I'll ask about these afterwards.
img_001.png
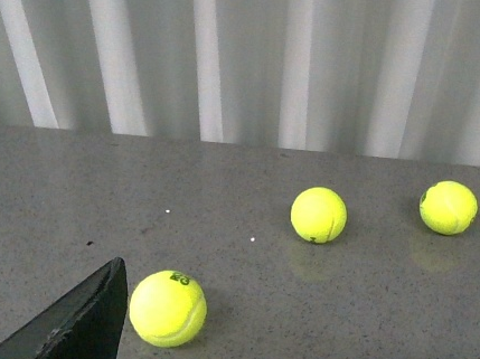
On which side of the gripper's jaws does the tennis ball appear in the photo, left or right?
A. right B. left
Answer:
B.
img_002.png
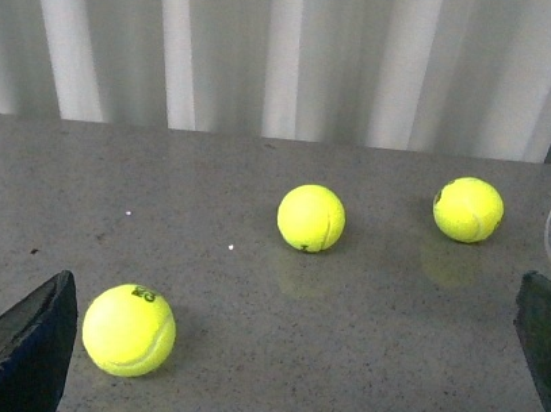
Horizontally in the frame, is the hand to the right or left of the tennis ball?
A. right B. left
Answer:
A.
